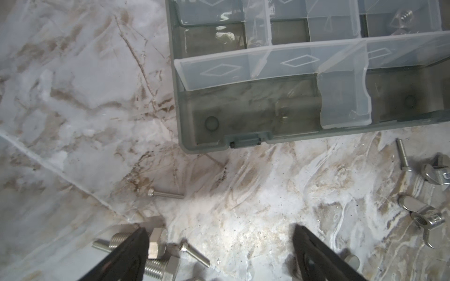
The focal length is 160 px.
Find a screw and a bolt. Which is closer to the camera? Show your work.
Screw: at (186, 248), depth ≈ 16.2 cm
Bolt: at (406, 168), depth ≈ 18.3 cm
Depths: 16.2 < 18.3
Closer to the camera: screw
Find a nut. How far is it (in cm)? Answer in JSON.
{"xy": [158, 237], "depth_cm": 14.5}
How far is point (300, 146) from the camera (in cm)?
18.0
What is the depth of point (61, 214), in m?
0.158
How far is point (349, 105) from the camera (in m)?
0.140
